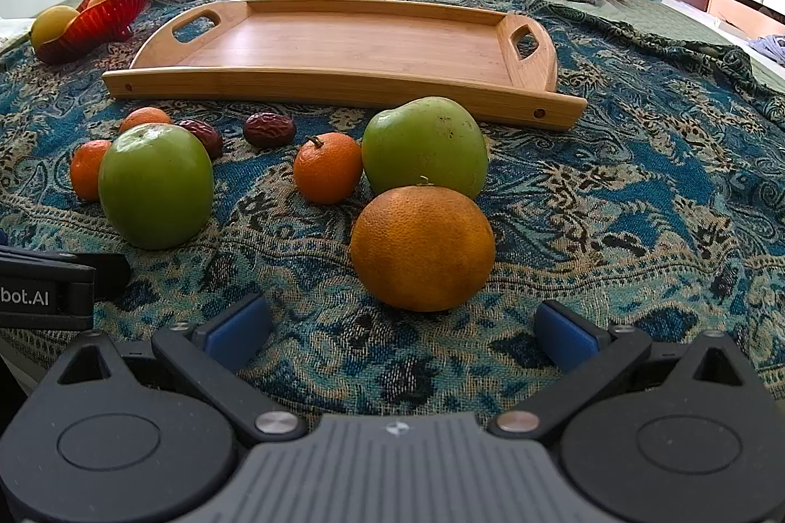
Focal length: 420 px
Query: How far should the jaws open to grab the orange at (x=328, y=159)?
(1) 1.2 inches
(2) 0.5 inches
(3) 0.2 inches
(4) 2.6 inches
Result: 1
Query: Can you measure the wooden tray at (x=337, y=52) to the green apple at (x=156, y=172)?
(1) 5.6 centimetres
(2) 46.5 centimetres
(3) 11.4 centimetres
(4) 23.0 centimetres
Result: 4
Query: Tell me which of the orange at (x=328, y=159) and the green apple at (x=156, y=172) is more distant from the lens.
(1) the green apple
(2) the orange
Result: 2
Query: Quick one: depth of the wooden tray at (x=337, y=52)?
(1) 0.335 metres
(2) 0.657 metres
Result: 1
